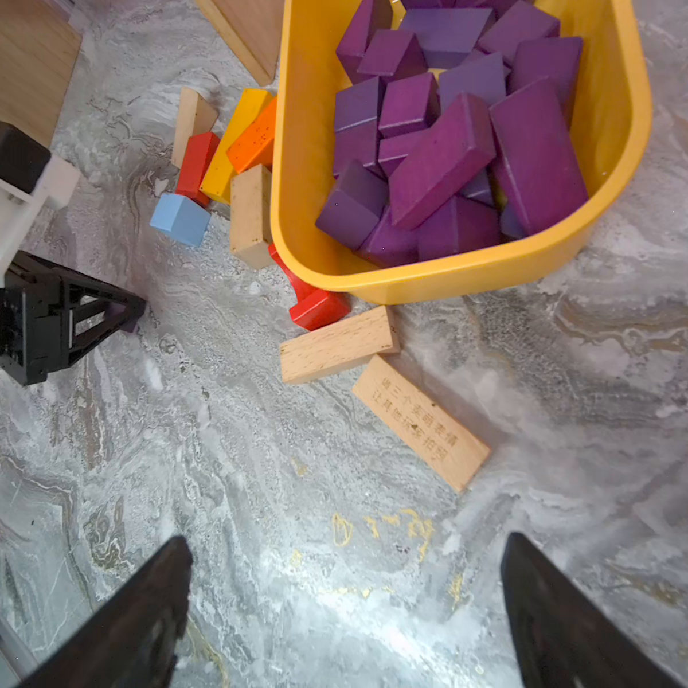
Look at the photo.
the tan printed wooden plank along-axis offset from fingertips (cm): 9.5
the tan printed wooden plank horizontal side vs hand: right
